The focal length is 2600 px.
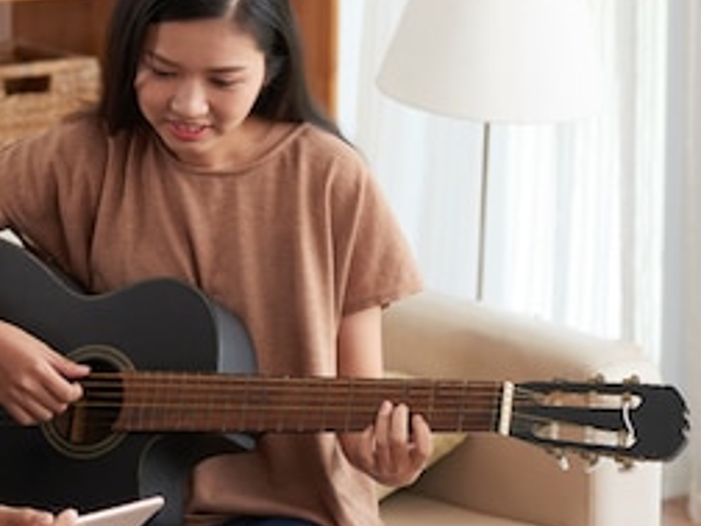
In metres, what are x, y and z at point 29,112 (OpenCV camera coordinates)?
(-0.51, -0.24, 4.11)

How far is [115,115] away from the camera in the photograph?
266 cm

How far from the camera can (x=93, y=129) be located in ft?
8.82

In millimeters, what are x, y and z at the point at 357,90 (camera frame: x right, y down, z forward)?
(12, -303, 4598)

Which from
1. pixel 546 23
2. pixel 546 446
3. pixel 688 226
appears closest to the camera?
pixel 546 446

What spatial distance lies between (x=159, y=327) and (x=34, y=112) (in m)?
1.65

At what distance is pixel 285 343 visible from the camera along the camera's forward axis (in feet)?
8.56

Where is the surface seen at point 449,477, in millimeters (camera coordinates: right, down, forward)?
(111, 242, 2946)

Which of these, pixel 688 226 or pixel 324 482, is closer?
pixel 324 482

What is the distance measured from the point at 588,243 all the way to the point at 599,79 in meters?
0.95

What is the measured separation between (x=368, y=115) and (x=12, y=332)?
81.0 inches

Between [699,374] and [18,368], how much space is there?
1767 millimetres

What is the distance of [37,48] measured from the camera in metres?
4.35

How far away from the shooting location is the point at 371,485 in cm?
268

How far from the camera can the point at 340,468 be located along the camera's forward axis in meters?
2.62

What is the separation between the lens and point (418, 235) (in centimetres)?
450

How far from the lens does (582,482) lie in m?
2.78

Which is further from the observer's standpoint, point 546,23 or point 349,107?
point 349,107

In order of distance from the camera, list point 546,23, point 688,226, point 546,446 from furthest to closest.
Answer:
point 688,226
point 546,23
point 546,446

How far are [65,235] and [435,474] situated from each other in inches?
21.6

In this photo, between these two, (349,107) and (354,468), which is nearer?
(354,468)

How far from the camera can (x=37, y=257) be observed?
2.67 meters

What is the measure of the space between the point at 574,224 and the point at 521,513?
1413mm
